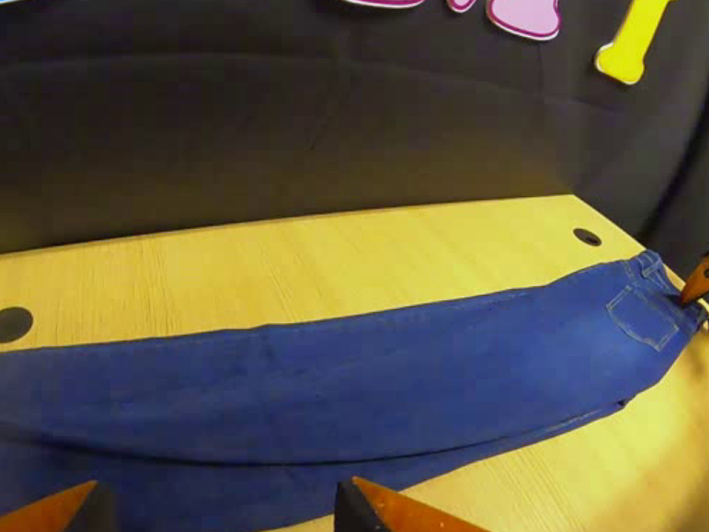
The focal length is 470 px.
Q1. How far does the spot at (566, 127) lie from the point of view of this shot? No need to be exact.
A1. 672 millimeters

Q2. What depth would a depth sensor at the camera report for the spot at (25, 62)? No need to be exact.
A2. 264 millimeters

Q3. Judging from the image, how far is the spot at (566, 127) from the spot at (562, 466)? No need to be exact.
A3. 573 millimeters

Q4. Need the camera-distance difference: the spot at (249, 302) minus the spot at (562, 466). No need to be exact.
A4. 113 millimeters

